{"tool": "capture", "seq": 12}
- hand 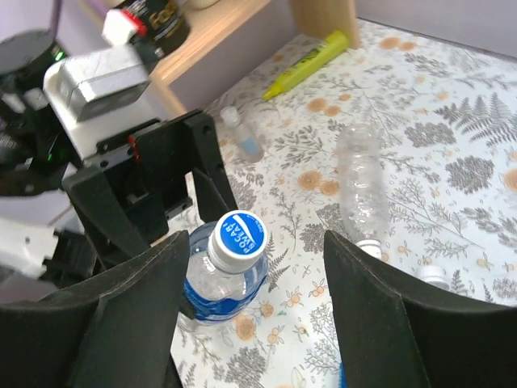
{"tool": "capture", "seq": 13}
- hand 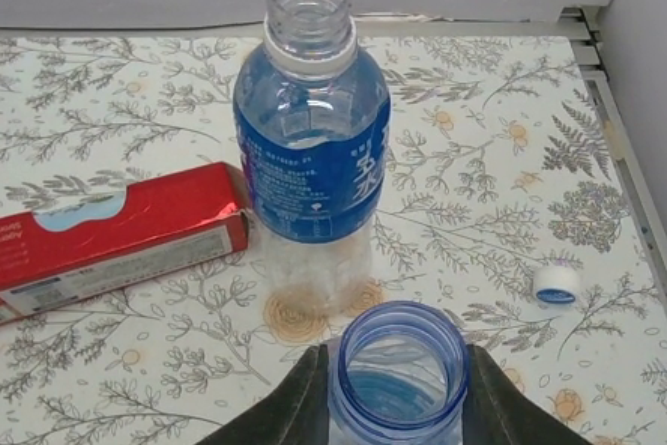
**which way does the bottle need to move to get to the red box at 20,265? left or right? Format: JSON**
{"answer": "left"}

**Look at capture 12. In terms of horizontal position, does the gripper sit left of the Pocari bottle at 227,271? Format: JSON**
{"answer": false}

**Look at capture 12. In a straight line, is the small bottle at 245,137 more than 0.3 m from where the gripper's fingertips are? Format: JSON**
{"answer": true}

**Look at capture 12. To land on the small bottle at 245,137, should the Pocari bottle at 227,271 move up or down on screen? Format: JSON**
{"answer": "up"}

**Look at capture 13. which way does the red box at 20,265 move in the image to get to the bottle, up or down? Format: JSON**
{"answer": "up"}

